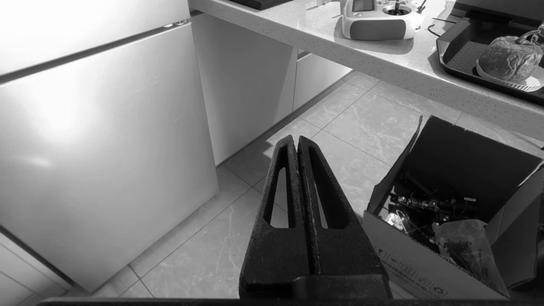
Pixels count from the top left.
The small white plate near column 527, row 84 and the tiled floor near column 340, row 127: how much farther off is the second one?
The depth gap between the small white plate near column 527, row 84 and the farther tiled floor near column 340, row 127 is 112.6 cm.

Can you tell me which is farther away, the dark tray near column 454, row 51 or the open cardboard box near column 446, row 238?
Of the dark tray near column 454, row 51 and the open cardboard box near column 446, row 238, the one with the larger depth is the open cardboard box.

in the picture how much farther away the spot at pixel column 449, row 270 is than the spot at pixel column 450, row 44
The depth offset of the spot at pixel column 449, row 270 relative to the spot at pixel column 450, row 44 is 27.3 cm.

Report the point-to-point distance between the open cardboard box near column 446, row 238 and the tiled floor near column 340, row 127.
The straight-line distance between the open cardboard box near column 446, row 238 and the tiled floor near column 340, row 127 is 83.9 cm.

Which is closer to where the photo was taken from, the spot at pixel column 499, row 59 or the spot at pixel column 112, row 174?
Between the spot at pixel column 499, row 59 and the spot at pixel column 112, row 174, the lens is nearest to the spot at pixel column 499, row 59.

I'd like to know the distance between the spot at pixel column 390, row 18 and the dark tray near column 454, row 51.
As the crow flies, the spot at pixel column 390, row 18 to the dark tray near column 454, row 51 is 13.1 cm.

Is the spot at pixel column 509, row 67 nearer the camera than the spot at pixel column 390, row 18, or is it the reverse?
Between the spot at pixel column 509, row 67 and the spot at pixel column 390, row 18, the one that comes first in depth is the spot at pixel column 509, row 67.

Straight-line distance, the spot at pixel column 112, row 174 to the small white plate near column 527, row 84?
The actual distance between the spot at pixel column 112, row 174 and the small white plate near column 527, row 84 is close to 92.5 cm.

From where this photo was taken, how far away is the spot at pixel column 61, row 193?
From the look of it, the spot at pixel column 61, row 193 is 68.3 cm from the camera.

